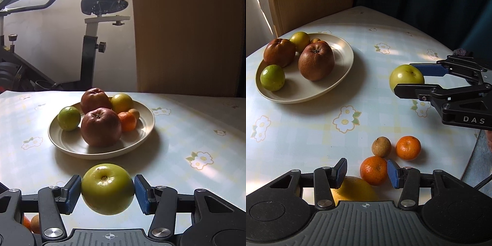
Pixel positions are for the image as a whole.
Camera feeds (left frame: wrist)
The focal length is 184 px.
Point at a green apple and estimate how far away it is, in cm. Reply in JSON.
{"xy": [108, 189], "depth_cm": 12.5}
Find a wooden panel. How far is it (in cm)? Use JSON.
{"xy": [187, 29], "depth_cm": 38.3}
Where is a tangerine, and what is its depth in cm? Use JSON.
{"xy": [128, 120], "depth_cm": 31.5}
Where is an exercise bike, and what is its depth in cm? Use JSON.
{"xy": [27, 67], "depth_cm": 90.5}
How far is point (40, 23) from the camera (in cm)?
99.3
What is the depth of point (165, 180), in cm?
23.8
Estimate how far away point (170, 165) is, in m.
0.26
